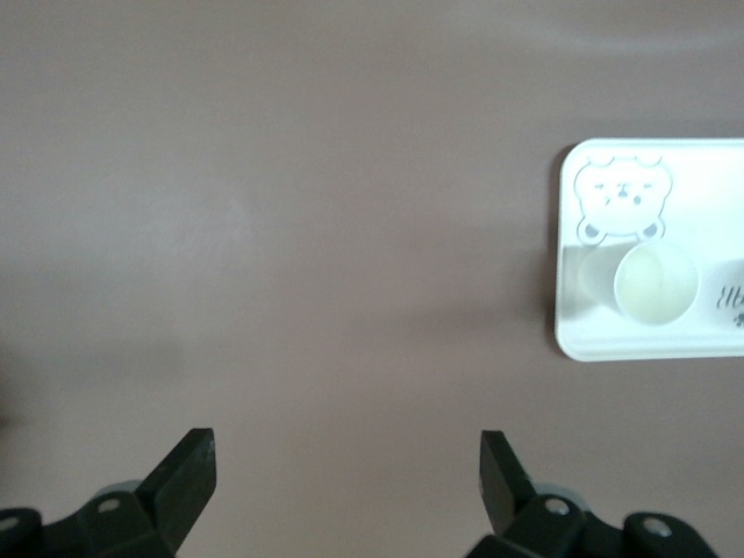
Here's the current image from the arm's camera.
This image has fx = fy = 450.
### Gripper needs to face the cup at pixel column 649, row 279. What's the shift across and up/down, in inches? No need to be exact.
right: 10, then up: 2

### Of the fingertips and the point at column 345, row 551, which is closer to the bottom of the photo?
The point at column 345, row 551

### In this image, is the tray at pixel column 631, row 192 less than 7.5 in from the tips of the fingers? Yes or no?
No

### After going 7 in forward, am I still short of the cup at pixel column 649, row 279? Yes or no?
Yes

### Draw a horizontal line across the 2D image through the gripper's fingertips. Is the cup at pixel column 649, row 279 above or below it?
Above

